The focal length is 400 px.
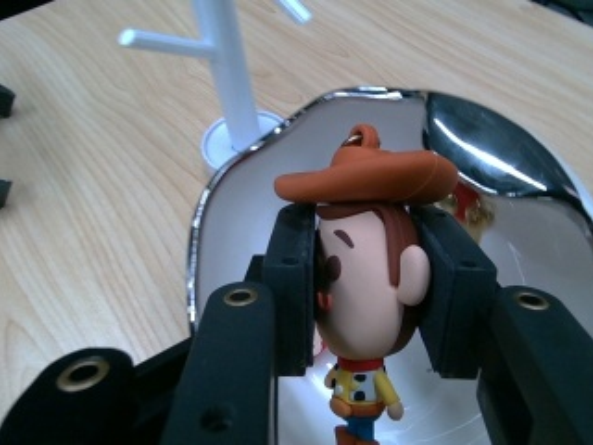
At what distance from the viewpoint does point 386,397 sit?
85mm

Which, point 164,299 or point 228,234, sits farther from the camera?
point 164,299

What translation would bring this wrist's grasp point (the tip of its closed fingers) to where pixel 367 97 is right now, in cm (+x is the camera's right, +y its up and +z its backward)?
(0.6, 4.9, -2.4)

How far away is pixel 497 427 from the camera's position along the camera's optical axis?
0.066 metres

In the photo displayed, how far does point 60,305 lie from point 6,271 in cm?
4.5

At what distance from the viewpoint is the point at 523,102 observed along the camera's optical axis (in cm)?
27.3

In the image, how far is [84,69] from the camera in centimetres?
34.7

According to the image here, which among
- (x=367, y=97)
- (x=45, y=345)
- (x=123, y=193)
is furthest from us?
(x=123, y=193)

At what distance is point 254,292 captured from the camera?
74 millimetres

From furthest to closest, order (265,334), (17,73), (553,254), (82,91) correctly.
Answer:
1. (17,73)
2. (82,91)
3. (553,254)
4. (265,334)

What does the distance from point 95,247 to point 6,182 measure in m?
0.070

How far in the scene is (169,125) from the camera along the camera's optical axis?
0.297 m

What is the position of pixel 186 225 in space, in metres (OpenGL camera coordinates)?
(-0.065, -0.002, -0.246)

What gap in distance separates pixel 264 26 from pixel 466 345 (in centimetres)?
34.8

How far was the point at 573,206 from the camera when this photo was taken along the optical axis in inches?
3.68

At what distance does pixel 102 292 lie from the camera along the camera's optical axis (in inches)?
8.95

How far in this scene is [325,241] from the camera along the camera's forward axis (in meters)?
0.092

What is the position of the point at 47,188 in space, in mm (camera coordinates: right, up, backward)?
(-162, 22, -276)

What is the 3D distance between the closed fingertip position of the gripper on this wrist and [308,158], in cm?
6.3

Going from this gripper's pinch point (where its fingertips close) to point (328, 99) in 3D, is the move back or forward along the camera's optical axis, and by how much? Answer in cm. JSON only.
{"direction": "forward", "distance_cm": 3.0}

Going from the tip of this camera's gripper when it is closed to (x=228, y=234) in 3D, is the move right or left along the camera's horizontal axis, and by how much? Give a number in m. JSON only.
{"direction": "left", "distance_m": 0.043}

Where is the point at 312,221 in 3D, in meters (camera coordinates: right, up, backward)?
(0.004, 0.000, -0.095)

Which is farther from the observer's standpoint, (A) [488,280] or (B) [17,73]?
(B) [17,73]

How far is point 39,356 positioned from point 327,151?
6.94 inches

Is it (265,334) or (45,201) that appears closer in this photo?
(265,334)

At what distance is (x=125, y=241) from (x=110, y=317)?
4.7 centimetres

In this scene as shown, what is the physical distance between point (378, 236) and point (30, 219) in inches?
9.94
